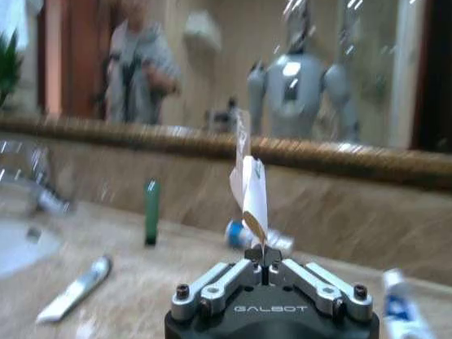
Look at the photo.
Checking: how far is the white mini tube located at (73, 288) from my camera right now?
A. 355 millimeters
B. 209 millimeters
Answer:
A
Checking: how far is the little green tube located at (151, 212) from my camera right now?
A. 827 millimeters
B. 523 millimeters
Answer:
B
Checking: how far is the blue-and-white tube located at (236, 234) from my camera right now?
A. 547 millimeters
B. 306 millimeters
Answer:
A
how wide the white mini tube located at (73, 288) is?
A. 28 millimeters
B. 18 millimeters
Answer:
A
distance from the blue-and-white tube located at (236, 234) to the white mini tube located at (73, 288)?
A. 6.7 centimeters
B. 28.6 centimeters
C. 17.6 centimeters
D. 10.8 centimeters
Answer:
B
